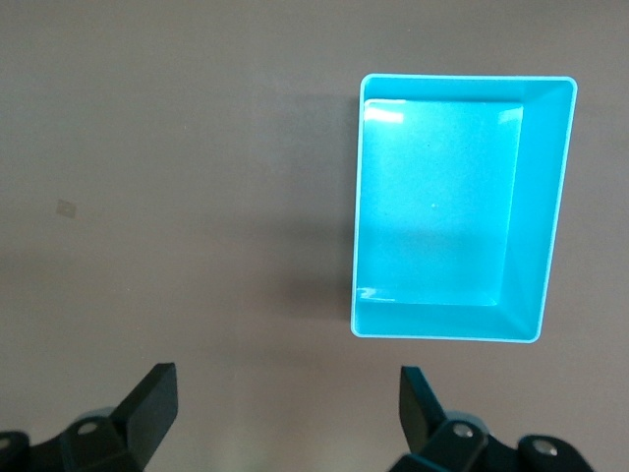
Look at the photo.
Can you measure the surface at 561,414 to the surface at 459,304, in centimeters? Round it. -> approx. 25 centimeters
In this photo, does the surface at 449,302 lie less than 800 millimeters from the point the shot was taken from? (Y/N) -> Y
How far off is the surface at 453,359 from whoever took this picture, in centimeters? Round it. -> approx. 59 centimeters
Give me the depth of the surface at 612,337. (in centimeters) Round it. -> approx. 57 centimeters
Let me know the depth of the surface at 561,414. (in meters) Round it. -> approx. 0.60 meters
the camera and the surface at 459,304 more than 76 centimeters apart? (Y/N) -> N
